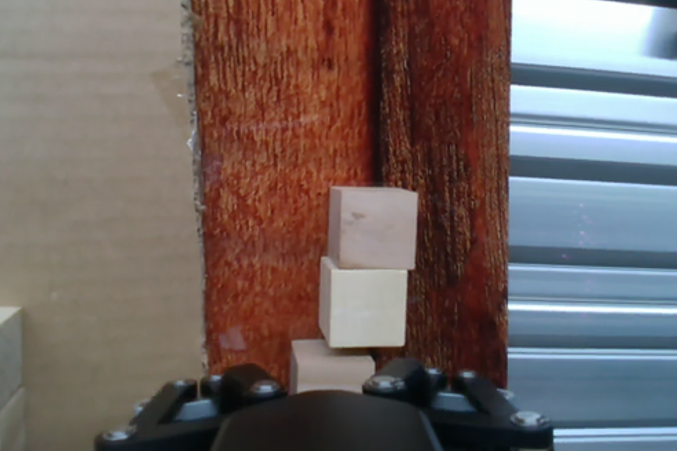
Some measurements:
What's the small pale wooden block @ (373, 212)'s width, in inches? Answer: I'd put it at 1.4 in.
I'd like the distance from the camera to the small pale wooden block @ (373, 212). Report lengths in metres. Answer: 0.234 m, roughly.
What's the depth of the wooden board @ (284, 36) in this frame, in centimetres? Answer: 25.2 cm from the camera.
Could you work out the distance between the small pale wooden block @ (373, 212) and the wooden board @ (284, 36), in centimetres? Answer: approx 8.1 cm
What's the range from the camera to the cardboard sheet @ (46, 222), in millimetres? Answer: 237 mm, roughly.
